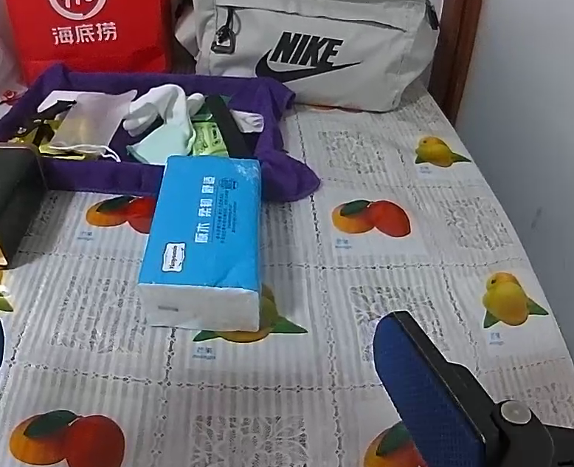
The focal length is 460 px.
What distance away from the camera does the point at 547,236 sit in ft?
1.93

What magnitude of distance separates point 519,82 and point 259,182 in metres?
0.48

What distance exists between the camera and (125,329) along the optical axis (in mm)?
338

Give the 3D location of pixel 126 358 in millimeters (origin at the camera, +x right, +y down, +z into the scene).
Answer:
(-117, 96, 320)

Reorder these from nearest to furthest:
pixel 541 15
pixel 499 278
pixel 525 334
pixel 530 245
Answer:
pixel 525 334, pixel 499 278, pixel 541 15, pixel 530 245

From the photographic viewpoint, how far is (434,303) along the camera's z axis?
0.39 meters

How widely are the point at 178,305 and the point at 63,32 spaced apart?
0.45m

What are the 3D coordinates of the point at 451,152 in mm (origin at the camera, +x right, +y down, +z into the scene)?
(220, -99, 564)

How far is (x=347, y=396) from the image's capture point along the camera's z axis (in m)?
0.32

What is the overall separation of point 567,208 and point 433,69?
37.3 cm

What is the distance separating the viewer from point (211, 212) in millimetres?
359

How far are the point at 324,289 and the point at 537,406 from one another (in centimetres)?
21.9

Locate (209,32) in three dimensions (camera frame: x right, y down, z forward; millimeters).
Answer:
(-97, -271, 568)

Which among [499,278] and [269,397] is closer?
[269,397]

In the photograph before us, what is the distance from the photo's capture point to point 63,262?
37.9 centimetres

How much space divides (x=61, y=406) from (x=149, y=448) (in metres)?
0.07

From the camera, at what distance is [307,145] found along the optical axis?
54.0cm

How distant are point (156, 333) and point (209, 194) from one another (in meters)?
0.12

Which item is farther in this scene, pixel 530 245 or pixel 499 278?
pixel 530 245

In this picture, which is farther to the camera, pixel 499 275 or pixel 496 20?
pixel 496 20

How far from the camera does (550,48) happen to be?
52.5 cm

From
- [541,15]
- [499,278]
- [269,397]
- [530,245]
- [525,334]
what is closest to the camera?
[269,397]

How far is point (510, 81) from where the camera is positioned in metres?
0.63
